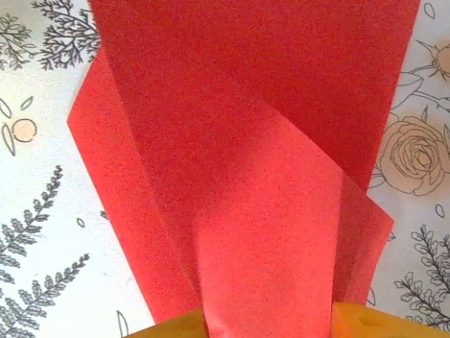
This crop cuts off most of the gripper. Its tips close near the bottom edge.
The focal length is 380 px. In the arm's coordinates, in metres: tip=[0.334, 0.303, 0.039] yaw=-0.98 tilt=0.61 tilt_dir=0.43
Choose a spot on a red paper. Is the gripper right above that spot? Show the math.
Red paper: pixel (246, 76)
Going straight down, the gripper lands at: (282, 322)
Gap right in the picture ≈ -0.008 m
Gap up in the picture ≈ 0.067 m
Picture right, in the arm's axes = (cos(yaw), sin(yaw)) = (cos(-0.98), sin(-0.98)) = (0.557, -0.830)
Picture up, in the arm's axes = (-sin(yaw), cos(yaw)) = (0.830, 0.557)
Move = gap right · picture right + gap up · picture up = -0.008 · (0.557, -0.830) + 0.067 · (0.830, 0.557) = (0.051, 0.044) m
New position = tip + move = (0.334, 0.303) + (0.051, 0.044) = (0.385, 0.347) m
Length of the move = √(0.051² + 0.044²) = 0.067 m
Lined up (within 0.02 m)? 0.067 ≥ 0.02, so no
